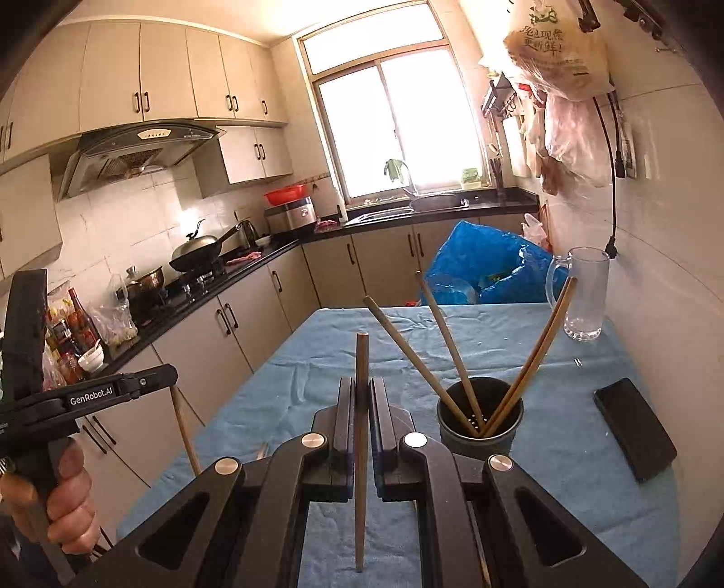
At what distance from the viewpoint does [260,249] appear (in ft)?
5.57

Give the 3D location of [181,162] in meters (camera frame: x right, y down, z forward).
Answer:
(-1.121, -0.961, 1.310)

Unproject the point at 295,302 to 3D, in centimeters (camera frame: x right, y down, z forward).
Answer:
(-37.9, -6.5, 168.3)

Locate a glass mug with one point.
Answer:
(583, 294)

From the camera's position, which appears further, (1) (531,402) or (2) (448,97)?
(2) (448,97)

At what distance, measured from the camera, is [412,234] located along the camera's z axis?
147.1 cm

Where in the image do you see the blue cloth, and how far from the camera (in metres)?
(565,452), 0.225 metres

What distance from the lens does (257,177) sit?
66.21 inches

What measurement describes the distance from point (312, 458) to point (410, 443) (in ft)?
0.10

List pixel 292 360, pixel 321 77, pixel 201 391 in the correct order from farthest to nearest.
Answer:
pixel 321 77 → pixel 201 391 → pixel 292 360

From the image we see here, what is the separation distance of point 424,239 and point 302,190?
3.529ft

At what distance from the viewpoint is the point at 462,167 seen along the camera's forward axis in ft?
5.58

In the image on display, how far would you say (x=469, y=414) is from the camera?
0.833ft

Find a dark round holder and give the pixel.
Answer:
(494, 393)

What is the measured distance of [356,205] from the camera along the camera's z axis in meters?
2.12

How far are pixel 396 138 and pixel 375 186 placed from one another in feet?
1.43

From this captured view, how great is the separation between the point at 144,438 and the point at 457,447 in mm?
1073

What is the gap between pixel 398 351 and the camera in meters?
0.50

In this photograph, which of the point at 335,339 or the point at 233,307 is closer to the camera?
the point at 335,339

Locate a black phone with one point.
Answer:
(633,428)

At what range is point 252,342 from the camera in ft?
4.36
